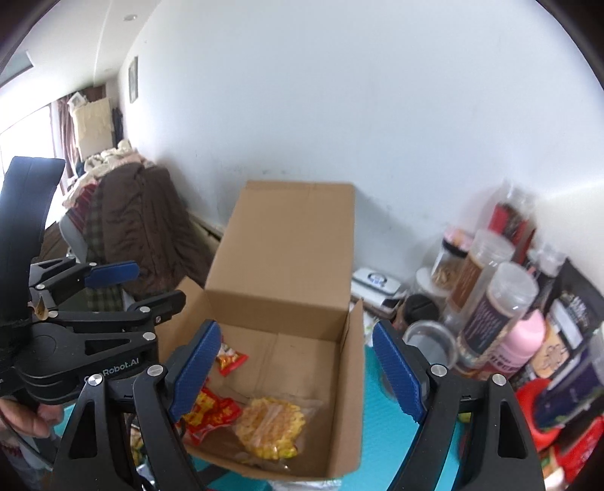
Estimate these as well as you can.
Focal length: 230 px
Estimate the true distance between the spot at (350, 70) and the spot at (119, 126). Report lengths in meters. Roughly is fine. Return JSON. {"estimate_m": 2.79}
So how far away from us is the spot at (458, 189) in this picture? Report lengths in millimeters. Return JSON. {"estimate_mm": 298}
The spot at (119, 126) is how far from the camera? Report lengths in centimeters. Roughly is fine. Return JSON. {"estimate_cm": 173}
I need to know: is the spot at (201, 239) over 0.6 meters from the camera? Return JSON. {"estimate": true}
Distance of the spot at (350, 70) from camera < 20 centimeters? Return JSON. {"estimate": false}
